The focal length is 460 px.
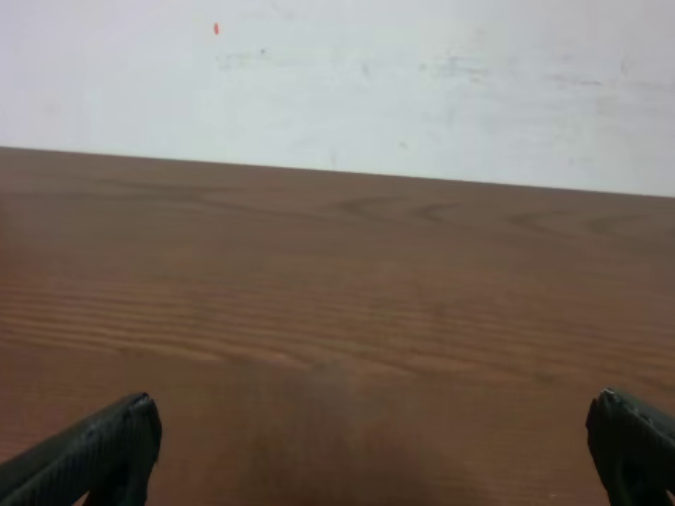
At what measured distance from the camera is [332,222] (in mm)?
501

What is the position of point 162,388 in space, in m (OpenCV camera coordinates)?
(-0.113, 0.089, 0.307)

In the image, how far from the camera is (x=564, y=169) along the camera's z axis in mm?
576

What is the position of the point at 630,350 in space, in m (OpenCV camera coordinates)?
(0.232, 0.077, 0.341)

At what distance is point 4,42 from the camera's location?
579 mm

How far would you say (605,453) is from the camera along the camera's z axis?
0.085 meters

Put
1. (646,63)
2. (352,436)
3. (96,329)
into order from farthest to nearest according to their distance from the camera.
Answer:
(646,63) > (96,329) > (352,436)

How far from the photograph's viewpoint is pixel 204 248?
452 millimetres

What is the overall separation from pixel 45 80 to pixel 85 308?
1.245ft

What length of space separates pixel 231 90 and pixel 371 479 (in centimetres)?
48.4

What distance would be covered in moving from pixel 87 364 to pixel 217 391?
0.094 meters

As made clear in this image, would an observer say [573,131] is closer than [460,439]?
No

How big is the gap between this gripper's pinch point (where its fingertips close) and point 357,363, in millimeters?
238

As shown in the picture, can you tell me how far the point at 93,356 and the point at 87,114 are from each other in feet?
1.338

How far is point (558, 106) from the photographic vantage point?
53.7 cm

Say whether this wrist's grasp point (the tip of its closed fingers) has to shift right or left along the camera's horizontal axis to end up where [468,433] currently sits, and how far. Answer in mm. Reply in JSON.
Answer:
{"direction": "right", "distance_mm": 75}

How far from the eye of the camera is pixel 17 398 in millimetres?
301

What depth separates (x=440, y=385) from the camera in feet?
1.021

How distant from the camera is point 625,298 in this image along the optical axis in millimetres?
395

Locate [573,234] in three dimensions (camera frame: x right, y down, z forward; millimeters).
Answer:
(265, -21, 492)

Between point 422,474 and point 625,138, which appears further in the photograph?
point 625,138

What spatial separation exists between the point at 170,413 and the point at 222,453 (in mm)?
46

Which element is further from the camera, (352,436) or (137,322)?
(137,322)

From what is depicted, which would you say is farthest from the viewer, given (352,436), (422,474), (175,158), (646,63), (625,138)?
(175,158)

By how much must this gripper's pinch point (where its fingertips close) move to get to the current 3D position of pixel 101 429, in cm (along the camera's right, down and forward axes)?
(-4.7, -0.4, -1.5)

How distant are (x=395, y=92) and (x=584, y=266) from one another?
0.297 metres

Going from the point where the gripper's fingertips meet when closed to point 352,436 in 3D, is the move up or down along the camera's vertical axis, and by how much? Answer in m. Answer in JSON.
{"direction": "down", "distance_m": 0.078}
